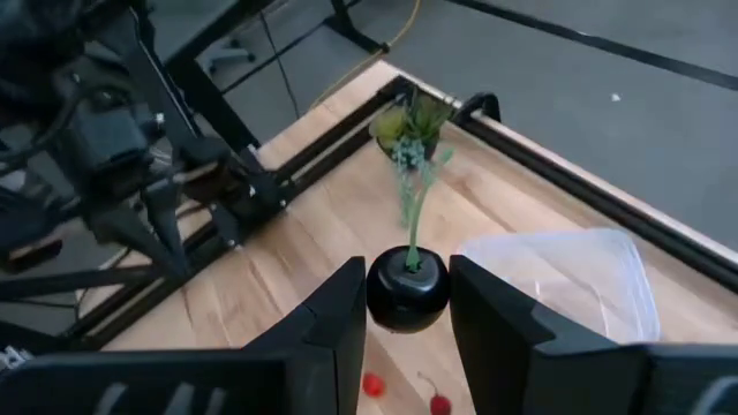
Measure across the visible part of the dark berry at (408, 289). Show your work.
Real span ≈ 2.5 cm
Edge pixels: (408, 246), (408, 332)
Span in the image = 332 − 246 = 86 px
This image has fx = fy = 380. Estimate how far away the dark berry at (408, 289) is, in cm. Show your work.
Distance = focal length × real span ÷ span in the image = 380 × 2.5 ÷ 86 = 11.0 cm
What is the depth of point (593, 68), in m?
1.76
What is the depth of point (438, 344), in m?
0.45
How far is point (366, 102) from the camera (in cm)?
72.6
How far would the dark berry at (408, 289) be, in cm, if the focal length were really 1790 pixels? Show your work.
Distance = focal length × real span ÷ span in the image = 1790 × 2.5 ÷ 86 = 52.0 cm
